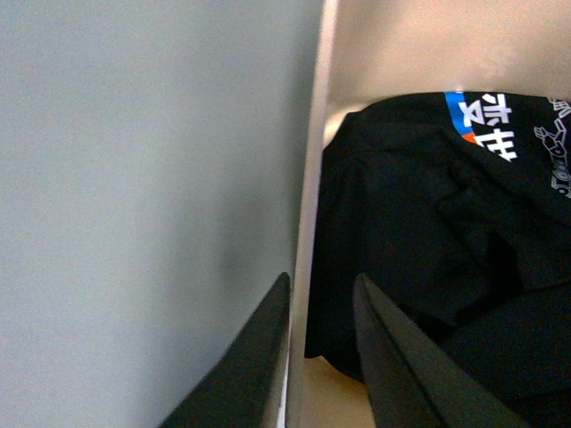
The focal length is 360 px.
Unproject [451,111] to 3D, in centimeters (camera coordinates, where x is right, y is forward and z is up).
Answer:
(12.9, 27.4, 8.3)

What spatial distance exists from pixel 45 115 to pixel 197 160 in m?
0.145

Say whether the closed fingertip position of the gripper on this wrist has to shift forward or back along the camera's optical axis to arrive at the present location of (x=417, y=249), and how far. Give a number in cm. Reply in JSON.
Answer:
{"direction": "forward", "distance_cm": 15.2}

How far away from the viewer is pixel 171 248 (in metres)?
0.304

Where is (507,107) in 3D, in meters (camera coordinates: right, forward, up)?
(0.172, 0.273, 0.087)

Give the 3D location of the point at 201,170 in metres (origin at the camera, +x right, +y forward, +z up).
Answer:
(-0.074, 0.312, 0.043)

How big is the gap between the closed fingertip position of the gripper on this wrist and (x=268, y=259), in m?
0.204

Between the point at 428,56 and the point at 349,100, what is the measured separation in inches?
2.51

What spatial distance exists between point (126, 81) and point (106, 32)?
0.171ft

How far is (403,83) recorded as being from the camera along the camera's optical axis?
26.9 cm

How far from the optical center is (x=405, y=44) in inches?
9.24

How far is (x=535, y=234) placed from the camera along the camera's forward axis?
0.252m

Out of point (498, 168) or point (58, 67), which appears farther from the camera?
point (58, 67)

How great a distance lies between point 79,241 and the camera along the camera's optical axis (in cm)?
30.5

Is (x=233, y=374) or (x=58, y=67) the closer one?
(x=233, y=374)

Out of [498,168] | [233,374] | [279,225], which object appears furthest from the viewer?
[279,225]

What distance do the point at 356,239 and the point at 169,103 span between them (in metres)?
0.206

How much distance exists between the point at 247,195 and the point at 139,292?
12.3 cm

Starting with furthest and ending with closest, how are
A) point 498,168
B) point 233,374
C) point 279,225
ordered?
point 279,225 > point 498,168 > point 233,374

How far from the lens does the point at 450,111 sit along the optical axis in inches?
10.78

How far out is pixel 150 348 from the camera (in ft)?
0.965

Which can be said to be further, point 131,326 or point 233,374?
point 131,326

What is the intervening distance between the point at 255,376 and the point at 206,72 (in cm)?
31.2

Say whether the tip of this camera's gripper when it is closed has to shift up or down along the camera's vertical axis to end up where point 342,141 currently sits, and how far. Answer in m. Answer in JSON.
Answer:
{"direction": "up", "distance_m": 0.078}

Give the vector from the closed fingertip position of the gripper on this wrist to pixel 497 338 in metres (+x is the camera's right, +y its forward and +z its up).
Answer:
(0.127, 0.126, -0.059)

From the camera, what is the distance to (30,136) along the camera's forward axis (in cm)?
31.5

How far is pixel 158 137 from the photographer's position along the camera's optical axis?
1.035 ft
